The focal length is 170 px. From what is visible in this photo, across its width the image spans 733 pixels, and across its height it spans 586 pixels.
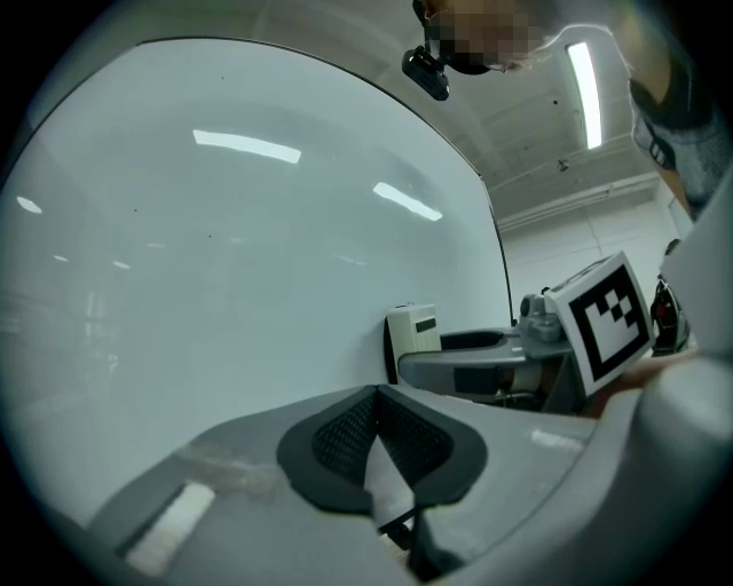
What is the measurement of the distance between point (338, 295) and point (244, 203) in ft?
0.42

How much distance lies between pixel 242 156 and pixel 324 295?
0.592 ft

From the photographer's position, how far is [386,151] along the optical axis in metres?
0.25

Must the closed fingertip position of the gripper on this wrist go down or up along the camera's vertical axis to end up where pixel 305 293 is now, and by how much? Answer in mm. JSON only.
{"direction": "up", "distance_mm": 54}

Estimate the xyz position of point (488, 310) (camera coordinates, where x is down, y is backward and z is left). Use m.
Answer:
(0.039, -0.355, -0.281)

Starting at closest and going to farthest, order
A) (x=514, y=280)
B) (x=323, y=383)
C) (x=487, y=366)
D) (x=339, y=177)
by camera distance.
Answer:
1. (x=487, y=366)
2. (x=323, y=383)
3. (x=339, y=177)
4. (x=514, y=280)

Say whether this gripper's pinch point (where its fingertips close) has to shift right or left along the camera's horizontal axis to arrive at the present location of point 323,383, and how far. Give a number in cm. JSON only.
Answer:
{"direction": "left", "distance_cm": 4.9}

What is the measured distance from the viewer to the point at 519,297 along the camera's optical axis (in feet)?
8.52

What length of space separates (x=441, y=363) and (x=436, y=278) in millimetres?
165

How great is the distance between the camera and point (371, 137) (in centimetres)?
24.0

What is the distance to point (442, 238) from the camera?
0.29 m

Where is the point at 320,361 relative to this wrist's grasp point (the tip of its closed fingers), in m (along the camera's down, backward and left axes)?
(0.008, -0.038, 0.052)

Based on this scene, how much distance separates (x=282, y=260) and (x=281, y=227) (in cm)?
3.4

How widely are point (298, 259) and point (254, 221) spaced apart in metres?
0.06

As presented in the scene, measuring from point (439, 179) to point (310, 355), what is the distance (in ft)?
1.41

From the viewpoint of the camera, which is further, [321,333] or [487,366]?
[321,333]

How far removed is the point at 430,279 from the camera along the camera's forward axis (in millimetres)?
248

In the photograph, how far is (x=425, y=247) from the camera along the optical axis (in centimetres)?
25.6

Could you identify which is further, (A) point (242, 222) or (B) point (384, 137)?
(B) point (384, 137)

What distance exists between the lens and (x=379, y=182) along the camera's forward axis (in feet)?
0.75

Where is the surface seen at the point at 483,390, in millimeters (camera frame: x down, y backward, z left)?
(69, -100, -82)

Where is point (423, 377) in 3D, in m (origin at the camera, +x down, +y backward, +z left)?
(0.069, -0.131, -0.045)

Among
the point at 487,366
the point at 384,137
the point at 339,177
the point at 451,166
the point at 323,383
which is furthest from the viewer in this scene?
the point at 451,166

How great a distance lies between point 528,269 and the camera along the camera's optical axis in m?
2.53

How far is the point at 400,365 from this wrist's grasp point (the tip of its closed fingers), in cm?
4.5

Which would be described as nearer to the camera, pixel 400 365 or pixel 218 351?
pixel 218 351

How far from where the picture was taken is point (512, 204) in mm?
2278
